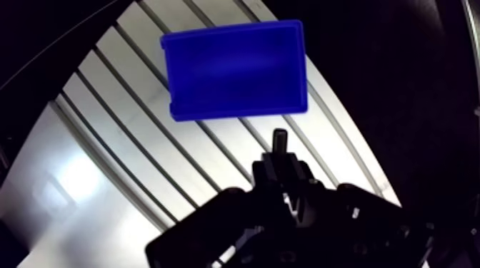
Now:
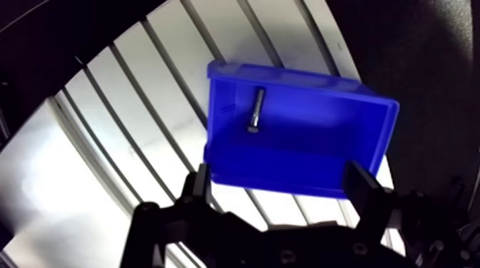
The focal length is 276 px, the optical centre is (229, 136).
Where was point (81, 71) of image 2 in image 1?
[74, 74]
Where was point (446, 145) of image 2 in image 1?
[440, 114]
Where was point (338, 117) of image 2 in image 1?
[274, 60]
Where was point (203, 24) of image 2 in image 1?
[157, 17]
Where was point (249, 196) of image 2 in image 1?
[221, 150]
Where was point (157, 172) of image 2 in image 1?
[142, 145]
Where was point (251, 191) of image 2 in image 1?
[222, 145]
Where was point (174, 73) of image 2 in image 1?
[142, 58]
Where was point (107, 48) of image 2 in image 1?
[91, 51]
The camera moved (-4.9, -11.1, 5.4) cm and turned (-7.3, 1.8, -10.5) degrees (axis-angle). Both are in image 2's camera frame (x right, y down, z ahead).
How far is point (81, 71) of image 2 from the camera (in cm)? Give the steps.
Same point in image 1: (74, 74)
Lens distortion: too large to triangulate
Depth ≈ 30.0 cm
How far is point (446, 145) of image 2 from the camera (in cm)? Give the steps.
Same point in image 1: (440, 114)
Lens distortion: too large to triangulate
Depth ≈ 119.5 cm
